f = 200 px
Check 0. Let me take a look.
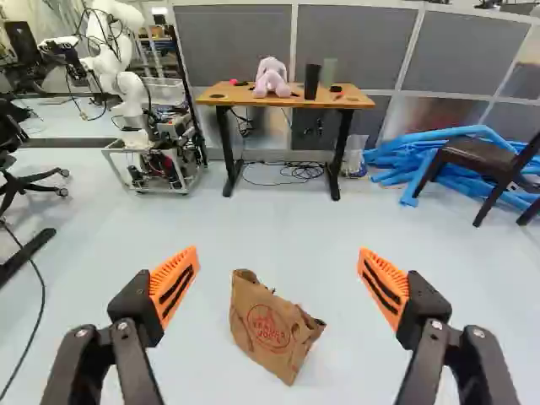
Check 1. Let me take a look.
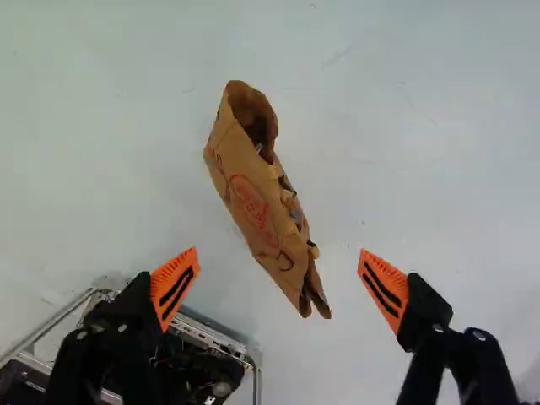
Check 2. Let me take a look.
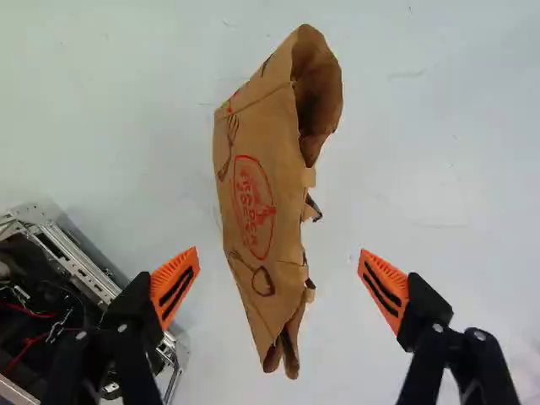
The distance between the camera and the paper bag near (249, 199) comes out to 0.34 m.
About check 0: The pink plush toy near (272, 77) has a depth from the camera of 1.18 m.
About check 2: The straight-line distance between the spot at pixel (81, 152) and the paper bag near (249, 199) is 0.46 m.
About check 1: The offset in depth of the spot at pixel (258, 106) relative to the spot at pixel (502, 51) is -0.28 m.
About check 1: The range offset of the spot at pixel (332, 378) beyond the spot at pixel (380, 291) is 0.67 m.
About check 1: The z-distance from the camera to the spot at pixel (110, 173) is 0.58 m.
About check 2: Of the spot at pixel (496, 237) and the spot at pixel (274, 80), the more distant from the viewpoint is the spot at pixel (496, 237).
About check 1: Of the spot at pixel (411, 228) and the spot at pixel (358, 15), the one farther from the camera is the spot at pixel (411, 228).
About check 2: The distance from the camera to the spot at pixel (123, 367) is 0.09 m.
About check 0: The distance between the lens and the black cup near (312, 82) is 1.18 m.
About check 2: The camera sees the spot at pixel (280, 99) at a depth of 0.18 m.
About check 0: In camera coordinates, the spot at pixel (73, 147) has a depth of 2.36 m.
